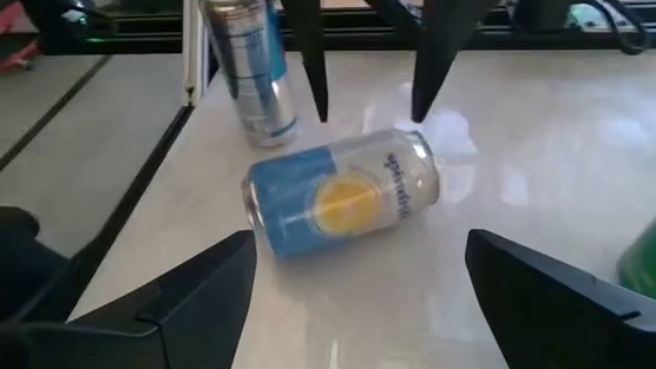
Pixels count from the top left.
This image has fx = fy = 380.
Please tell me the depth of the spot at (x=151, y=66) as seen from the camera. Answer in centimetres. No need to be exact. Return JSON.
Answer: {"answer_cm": 48}
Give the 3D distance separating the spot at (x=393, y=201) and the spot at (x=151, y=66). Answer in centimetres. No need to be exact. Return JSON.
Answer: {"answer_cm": 40}
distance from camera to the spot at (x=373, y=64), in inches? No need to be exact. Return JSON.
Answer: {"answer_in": 17}
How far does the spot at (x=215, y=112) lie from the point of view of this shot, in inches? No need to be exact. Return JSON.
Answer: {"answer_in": 16}
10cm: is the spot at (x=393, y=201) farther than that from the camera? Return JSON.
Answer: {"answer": true}
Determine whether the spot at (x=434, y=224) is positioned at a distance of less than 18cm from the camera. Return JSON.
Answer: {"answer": false}
